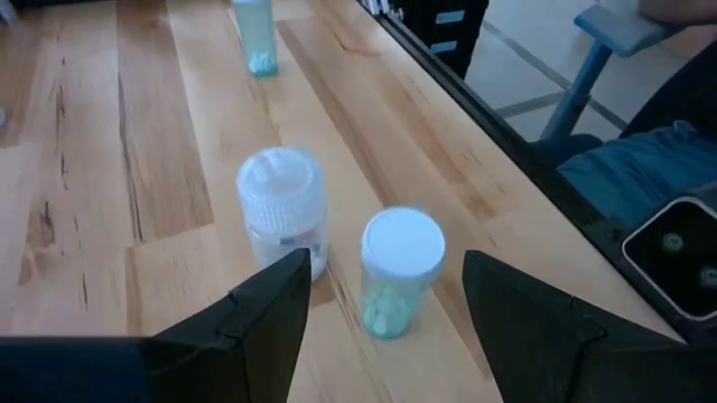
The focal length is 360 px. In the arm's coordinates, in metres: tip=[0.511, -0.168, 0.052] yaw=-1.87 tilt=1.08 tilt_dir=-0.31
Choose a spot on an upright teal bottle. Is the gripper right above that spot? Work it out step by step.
Upright teal bottle: at (400, 269)
Going straight down, the gripper lands at: (390, 289)
Gap right in the image: about 0.003 m
Gap up in the image: about 0.003 m
Image right, in the arm's axes = (cos(yaw), sin(yaw)) = (cos(-1.87), sin(-1.87)) = (-0.295, -0.956)
Image up, in the arm's axes = (-sin(yaw), cos(yaw)) = (0.956, -0.295)
Move = gap right * image right + gap up * image up = 0.003 * (-0.295, -0.956) + 0.003 * (0.956, -0.295) = (0.002, -0.004) m
Target = tip + move = (0.511, -0.168) + (0.002, -0.004) = (0.513, -0.172) m
Length of the move = sqrt(0.002^2 + (-0.004)^2) = 0.004 m
Lined up (within 0.02 m)? 0.004 < 0.02, so yes
